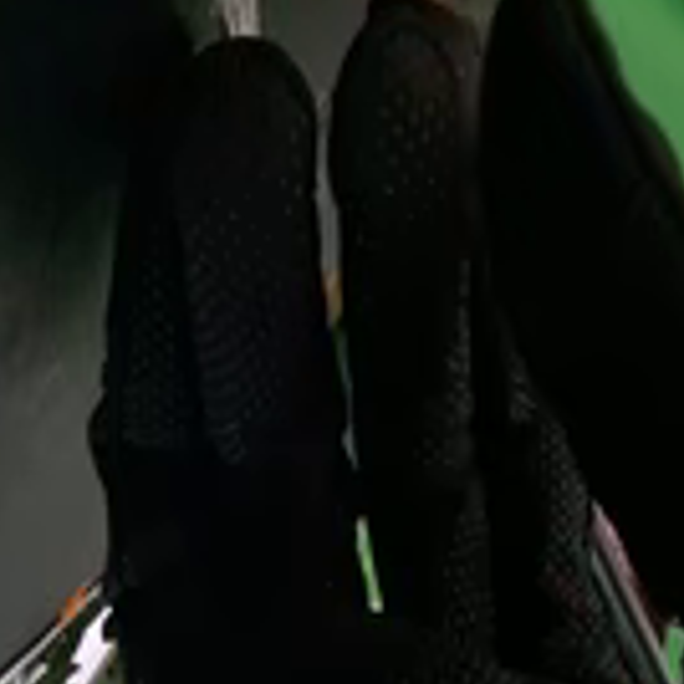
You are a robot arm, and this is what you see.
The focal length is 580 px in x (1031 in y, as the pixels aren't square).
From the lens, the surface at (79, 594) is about 0.251 metres away.
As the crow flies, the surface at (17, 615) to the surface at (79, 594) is 0.043 metres.
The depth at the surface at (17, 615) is 0.208 metres.
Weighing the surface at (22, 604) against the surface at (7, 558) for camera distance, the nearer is the surface at (7, 558).
